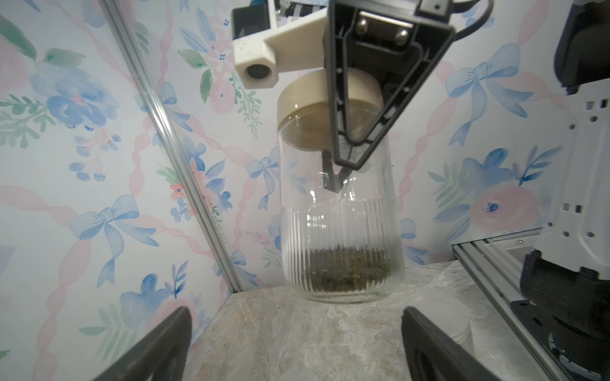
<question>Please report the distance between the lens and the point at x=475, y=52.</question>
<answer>454 millimetres</answer>
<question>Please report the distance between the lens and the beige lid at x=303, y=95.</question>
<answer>140 millimetres</answer>
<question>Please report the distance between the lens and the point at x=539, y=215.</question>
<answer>522 millimetres</answer>
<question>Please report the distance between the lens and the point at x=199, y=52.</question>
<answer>592 millimetres</answer>
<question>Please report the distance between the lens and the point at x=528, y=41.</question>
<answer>432 millimetres</answer>
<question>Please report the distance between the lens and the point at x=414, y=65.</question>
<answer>126 millimetres</answer>
